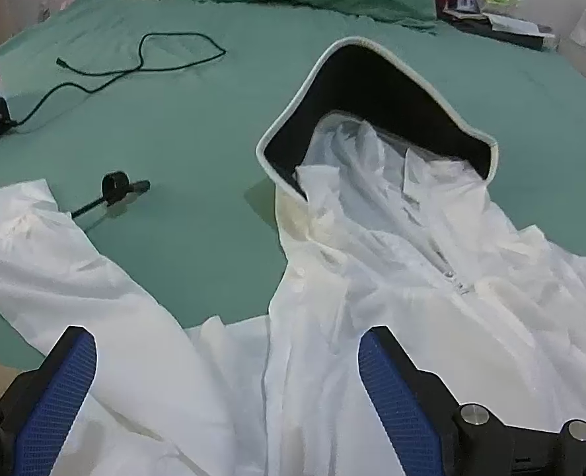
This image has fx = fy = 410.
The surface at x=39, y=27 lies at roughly 25.7 inches from the camera.
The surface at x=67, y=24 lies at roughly 26.7 inches from the camera.
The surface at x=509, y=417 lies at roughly 7.4 inches from the camera.
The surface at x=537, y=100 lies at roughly 24.4 inches from the camera.
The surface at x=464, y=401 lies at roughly 7.8 inches from the camera.
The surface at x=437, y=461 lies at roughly 2.7 inches from the camera.
